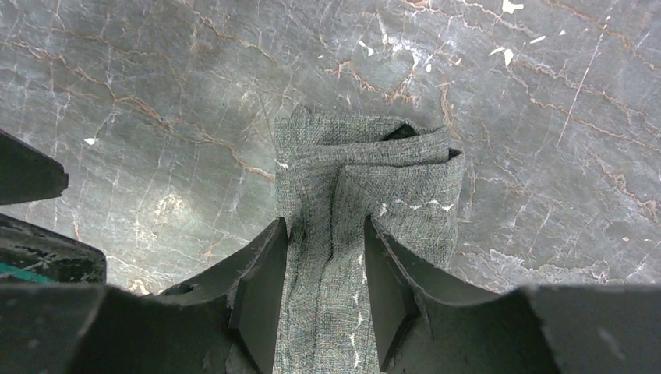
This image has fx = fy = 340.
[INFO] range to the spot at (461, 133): 17.9 cm
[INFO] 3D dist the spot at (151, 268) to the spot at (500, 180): 19.6 cm
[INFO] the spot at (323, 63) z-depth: 17.2 cm
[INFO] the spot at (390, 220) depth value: 16.5 cm
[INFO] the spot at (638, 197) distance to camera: 18.5 cm
